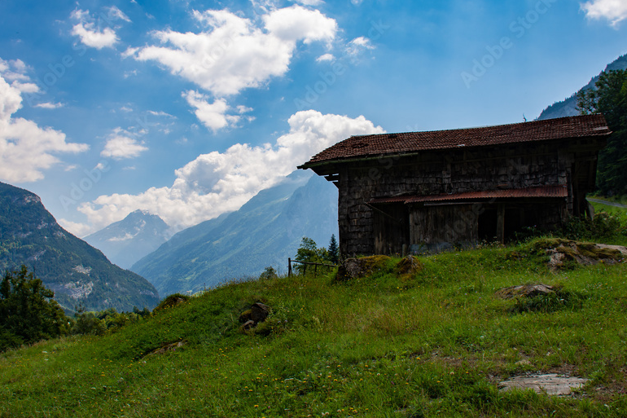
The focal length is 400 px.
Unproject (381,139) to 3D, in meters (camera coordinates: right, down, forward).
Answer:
(3.77, -3.92, 22.57)

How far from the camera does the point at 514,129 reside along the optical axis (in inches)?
807

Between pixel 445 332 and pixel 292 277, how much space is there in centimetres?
807

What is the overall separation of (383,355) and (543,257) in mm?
8009

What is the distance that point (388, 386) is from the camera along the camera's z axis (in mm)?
5559

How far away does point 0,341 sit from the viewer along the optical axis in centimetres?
3433

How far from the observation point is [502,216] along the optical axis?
17.3 m

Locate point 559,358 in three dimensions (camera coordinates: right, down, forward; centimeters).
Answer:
(335, 204, 579)

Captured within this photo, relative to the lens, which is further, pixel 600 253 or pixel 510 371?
pixel 600 253

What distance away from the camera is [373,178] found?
2060 cm

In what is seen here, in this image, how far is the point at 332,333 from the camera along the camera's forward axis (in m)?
8.35

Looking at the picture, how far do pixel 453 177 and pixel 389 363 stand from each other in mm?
15066

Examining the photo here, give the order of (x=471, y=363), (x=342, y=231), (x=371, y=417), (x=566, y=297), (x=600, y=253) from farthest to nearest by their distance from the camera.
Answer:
(x=342, y=231) > (x=600, y=253) > (x=566, y=297) > (x=471, y=363) > (x=371, y=417)

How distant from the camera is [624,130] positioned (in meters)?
49.5

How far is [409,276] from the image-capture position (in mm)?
12091

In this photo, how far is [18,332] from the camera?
1510 inches

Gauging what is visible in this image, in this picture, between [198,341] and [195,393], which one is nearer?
[195,393]

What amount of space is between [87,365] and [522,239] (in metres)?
17.2

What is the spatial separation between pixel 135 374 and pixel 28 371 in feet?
15.0

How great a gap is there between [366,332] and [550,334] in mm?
3092

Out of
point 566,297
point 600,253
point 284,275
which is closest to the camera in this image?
point 566,297

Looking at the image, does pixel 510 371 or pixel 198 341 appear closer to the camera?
pixel 510 371

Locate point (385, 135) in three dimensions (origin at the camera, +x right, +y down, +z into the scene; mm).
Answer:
(4151, -4309, 23447)
